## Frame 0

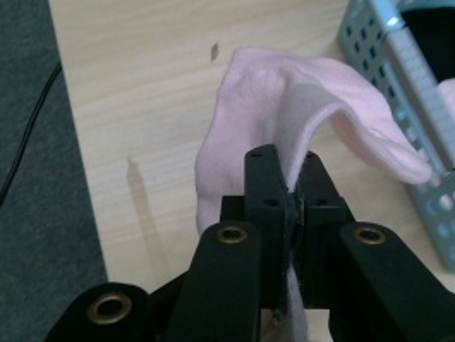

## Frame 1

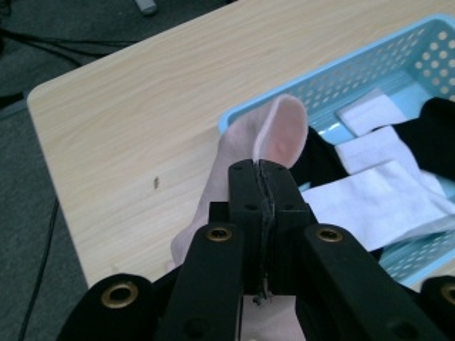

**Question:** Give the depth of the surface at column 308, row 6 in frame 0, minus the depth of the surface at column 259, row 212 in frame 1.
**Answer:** 0.212m.

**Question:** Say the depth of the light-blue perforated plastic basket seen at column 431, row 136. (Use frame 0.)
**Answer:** 0.182m.

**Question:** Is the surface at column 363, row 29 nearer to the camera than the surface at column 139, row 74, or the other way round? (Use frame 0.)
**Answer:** The surface at column 363, row 29.

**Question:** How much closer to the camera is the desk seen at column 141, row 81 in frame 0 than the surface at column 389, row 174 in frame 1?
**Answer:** 0.047m.

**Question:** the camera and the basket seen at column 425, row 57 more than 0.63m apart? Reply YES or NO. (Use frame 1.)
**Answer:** NO.

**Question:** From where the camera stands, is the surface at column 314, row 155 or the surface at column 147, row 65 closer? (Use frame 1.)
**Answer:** The surface at column 314, row 155.

